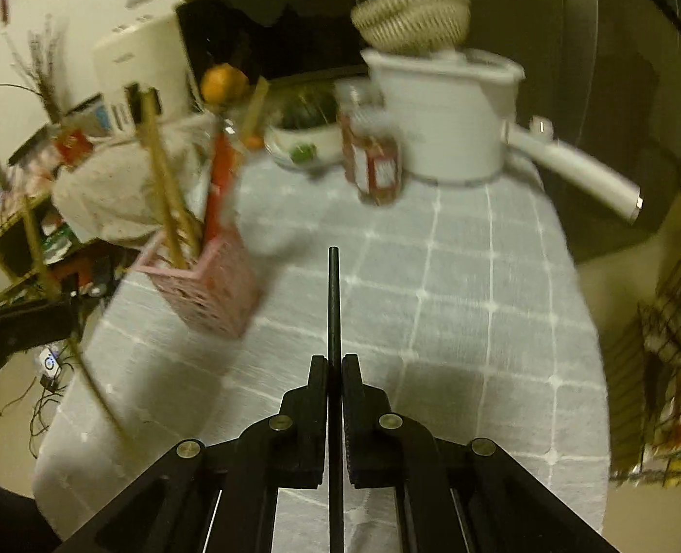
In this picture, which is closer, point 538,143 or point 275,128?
point 538,143

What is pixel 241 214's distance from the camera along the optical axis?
406 mm

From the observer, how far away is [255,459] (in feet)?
0.205

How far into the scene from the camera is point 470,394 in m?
0.215

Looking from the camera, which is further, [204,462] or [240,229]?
[240,229]

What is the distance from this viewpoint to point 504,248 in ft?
1.023

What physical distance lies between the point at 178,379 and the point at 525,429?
12.45 inches

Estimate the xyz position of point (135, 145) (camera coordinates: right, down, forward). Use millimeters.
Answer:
(-469, -308, 521)

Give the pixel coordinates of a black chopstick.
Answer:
(332, 300)

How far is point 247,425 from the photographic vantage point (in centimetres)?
21.7

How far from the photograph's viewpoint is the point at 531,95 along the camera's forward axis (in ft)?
1.338

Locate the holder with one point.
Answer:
(205,286)

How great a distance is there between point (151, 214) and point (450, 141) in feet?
2.166

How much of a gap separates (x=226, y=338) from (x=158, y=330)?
0.094 meters

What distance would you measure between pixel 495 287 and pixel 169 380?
344mm

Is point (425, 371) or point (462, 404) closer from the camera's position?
point (462, 404)

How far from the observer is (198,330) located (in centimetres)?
28.4

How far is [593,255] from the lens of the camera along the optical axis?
2.139 ft

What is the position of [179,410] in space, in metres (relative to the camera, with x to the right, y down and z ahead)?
(-0.149, 0.123, 0.227)
